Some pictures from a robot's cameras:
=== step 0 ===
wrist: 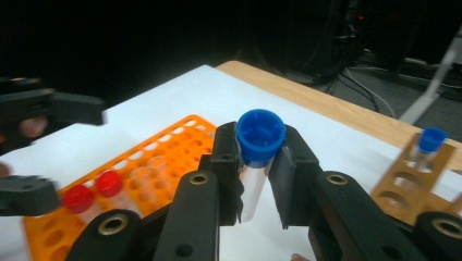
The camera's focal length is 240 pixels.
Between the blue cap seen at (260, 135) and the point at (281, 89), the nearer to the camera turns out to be the blue cap seen at (260, 135).
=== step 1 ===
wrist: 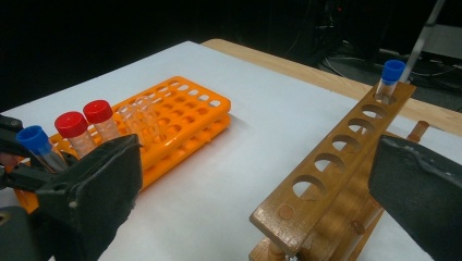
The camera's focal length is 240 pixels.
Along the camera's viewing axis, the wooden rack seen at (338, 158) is 18.8 cm out.
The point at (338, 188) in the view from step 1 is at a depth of 16.6 cm.
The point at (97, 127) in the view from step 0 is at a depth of 45.1 cm.
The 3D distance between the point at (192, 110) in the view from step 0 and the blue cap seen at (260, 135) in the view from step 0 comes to 39.3 cm.
